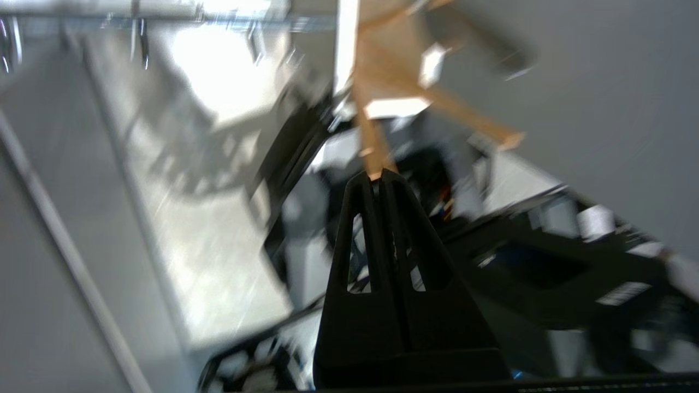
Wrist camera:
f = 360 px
Looking at pixel x=409, y=137 and pixel x=246, y=324, what sits nearer the lens is pixel x=409, y=137.
Looking at pixel x=409, y=126 and pixel x=413, y=85, what sits nearer the lens is pixel x=413, y=85.
Looking at pixel x=234, y=350 and pixel x=292, y=91, what sits nearer the lens is pixel x=234, y=350.
Pixel x=359, y=22 appears at a camera distance of 264 mm.
